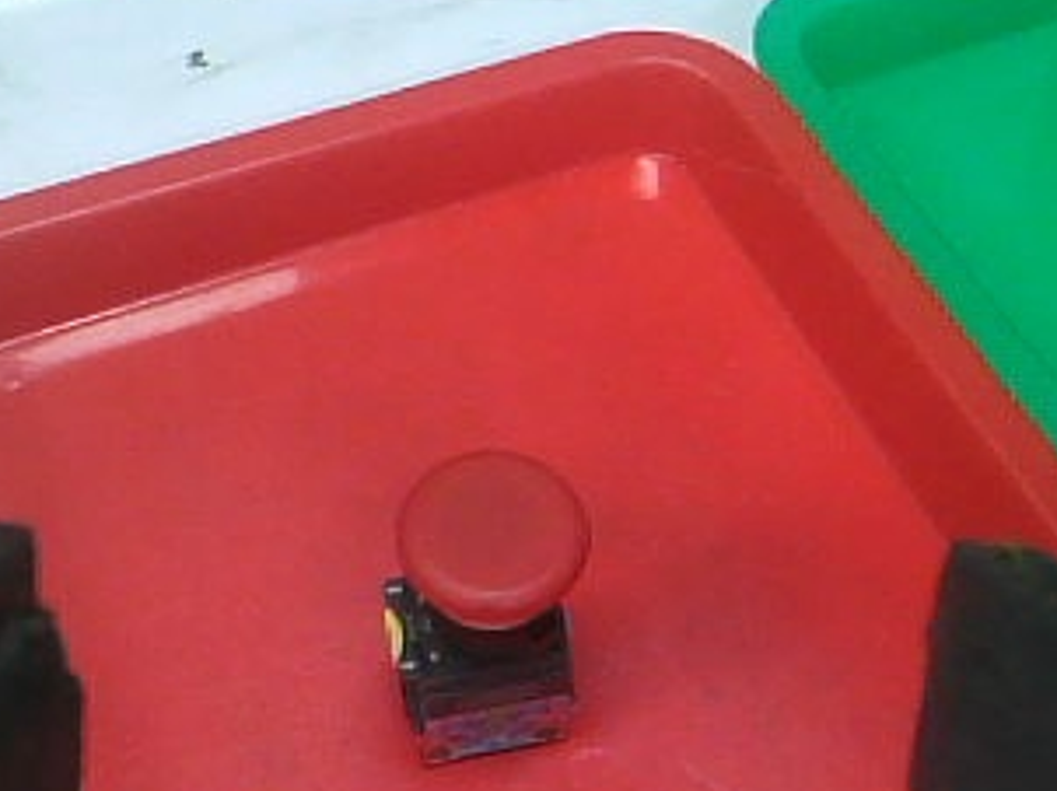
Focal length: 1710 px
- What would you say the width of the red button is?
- 1.4 in
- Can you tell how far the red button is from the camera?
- 13.3 in
